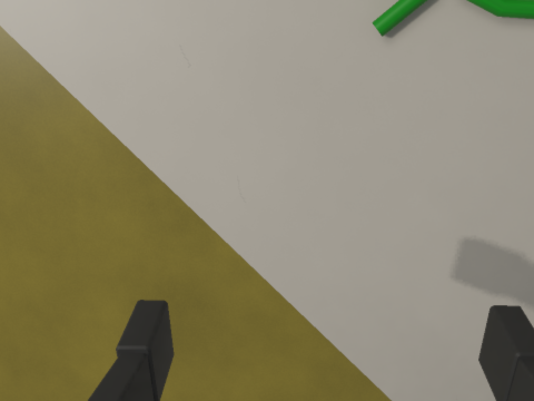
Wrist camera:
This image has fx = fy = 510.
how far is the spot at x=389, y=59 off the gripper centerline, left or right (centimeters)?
Just about 2.8 centimeters to the right.
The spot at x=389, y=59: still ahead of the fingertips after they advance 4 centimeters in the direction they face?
yes
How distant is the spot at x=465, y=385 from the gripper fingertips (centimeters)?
Something like 15.1 centimeters.
